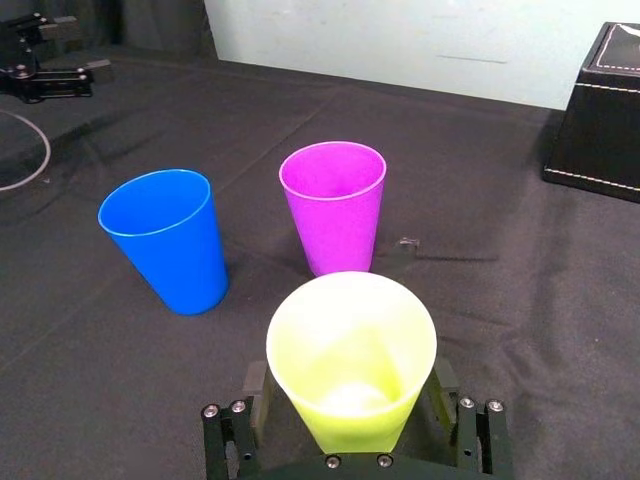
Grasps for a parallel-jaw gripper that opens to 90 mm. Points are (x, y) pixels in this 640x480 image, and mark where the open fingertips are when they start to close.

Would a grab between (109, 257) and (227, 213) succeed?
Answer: Yes

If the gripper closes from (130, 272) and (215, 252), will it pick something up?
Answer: No

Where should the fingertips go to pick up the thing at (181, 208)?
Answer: [[103, 265], [235, 212]]

